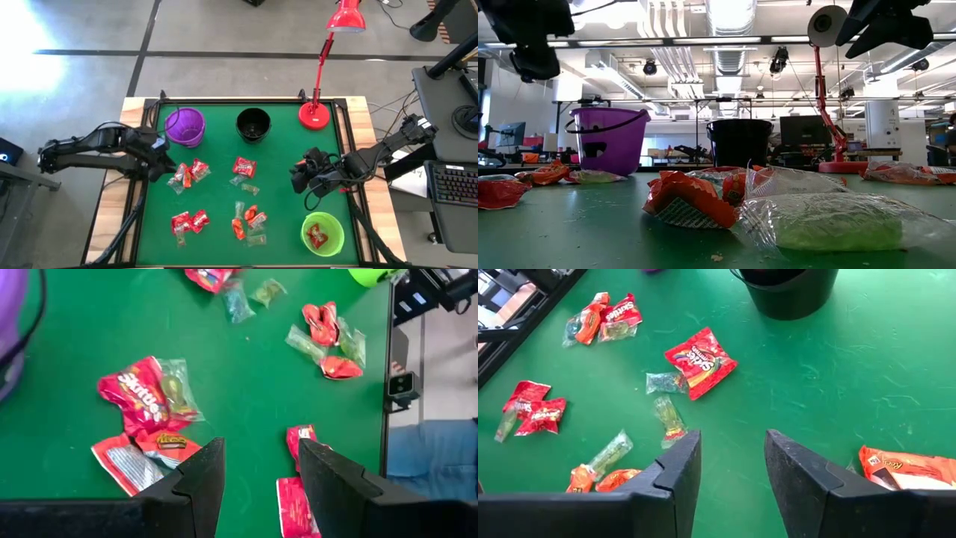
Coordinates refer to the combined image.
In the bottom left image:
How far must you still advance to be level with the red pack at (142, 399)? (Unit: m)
Roughly 0.127 metres.
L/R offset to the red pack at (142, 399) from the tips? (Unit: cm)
Left by 10.7 centimetres.
